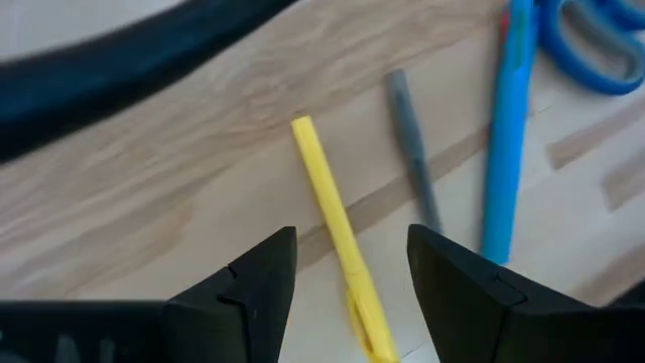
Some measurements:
Question: If someone looked at this image through the back of the sheet, on which side of the yellow pen seen at (332, 217) would they see the blue pen seen at (504, 131), left or right?
Answer: Left.

Question: If you scatter-plot the objects' pixel coordinates on matplotlib's default y-up axes without inverting them, which of the grey pencil seen at (410, 161) or the yellow pen seen at (332, 217) is plotted lower?
Answer: The grey pencil.

Question: If the arm slides the blue pen seen at (504, 131) to the left in the image, does that move it toward or away from the yellow pen seen at (332, 217)?
Answer: Toward.

